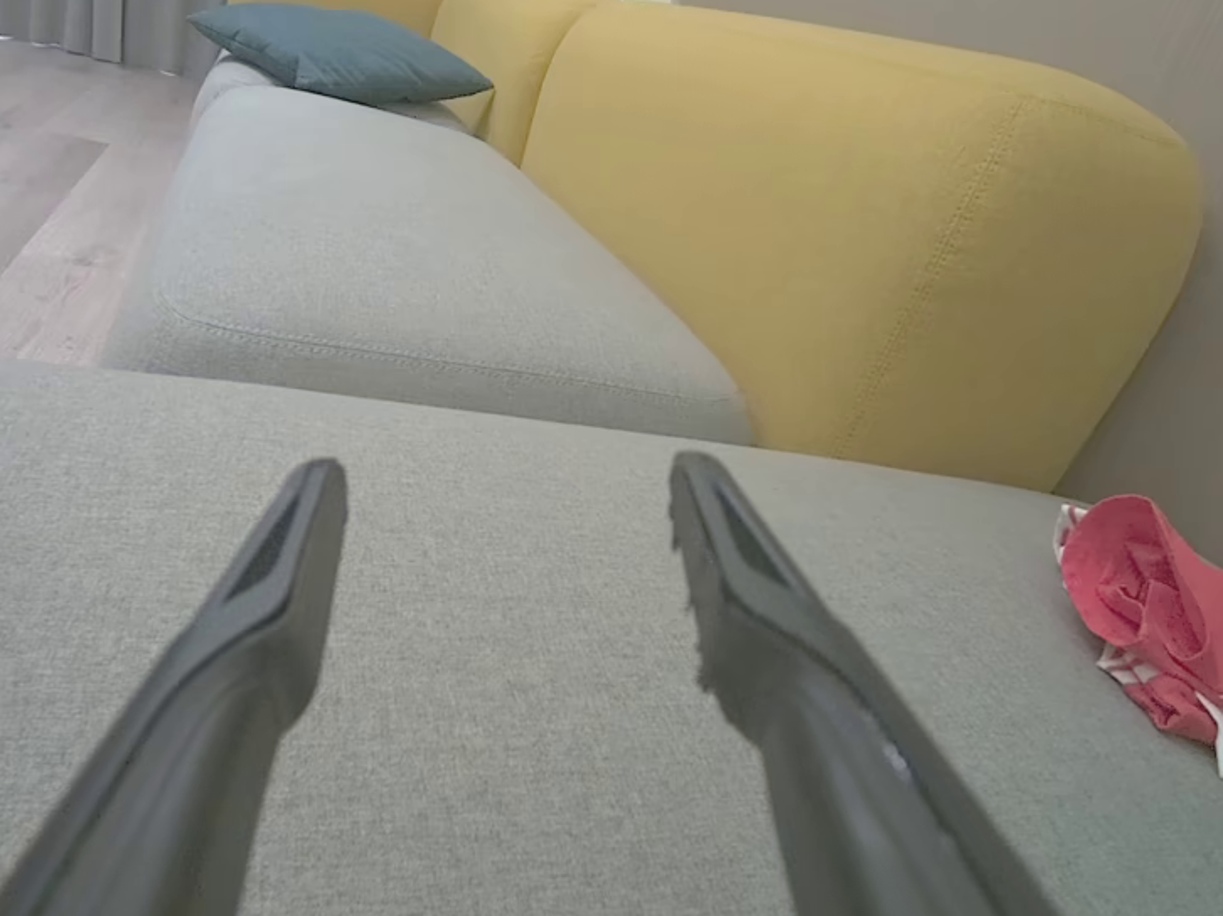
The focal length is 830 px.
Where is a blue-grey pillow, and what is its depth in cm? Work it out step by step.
Pixel: (347, 56)
Edges: (191, 18), (491, 87)
Span in the image = sqrt((491 - 191)^2 + (87 - 18)^2) = 308 px
True span ≈ 64.9 cm
Depth = focal length * true span / span in the image = 830 * 64.9 / 308 = 174.9 cm
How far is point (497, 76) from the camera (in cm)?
183.4
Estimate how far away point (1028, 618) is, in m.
0.426
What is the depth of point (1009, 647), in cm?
39.5
